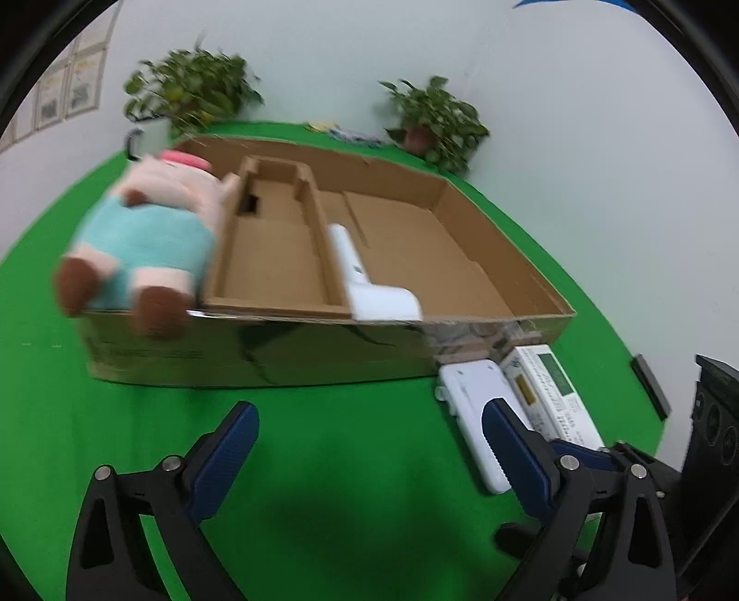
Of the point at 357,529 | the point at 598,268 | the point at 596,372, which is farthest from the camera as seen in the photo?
the point at 598,268

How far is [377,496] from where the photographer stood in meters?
0.15

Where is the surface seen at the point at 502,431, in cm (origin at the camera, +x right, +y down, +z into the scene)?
(4.8, 4.2, 8.6)

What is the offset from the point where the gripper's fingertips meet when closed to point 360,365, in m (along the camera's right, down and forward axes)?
(-0.004, 0.004, 0.070)

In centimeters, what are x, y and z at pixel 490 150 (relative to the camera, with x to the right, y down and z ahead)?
(51.3, -66.8, 96.5)

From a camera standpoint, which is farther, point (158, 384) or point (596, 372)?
point (596, 372)

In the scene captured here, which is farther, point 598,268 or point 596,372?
point 598,268

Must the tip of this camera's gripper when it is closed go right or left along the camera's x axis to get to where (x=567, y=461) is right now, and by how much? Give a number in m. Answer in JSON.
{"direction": "right", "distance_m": 0.060}

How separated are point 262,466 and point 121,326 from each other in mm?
119

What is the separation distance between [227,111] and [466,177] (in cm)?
105.0

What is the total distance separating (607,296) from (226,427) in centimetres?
88.0

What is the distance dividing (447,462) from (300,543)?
120 millimetres

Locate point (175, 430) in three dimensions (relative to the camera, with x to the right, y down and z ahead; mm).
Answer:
(-128, 79, 146)

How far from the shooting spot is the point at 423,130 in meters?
1.02

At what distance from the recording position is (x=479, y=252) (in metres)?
0.42

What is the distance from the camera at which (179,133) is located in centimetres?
67.5

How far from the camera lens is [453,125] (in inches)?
37.86

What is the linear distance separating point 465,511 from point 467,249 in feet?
1.27

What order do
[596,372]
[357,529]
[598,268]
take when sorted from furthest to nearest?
[598,268]
[596,372]
[357,529]

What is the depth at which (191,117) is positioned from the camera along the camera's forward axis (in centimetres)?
70.3

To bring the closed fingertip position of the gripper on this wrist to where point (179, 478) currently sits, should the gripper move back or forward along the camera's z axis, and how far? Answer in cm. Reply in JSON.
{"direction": "back", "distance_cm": 7.5}

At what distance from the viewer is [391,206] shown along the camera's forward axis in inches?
18.78

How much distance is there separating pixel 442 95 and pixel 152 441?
132.9 cm

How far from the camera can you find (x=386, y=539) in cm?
13.5

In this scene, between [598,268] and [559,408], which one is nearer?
[559,408]

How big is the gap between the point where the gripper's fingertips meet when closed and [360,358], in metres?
0.06

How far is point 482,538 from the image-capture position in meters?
0.14
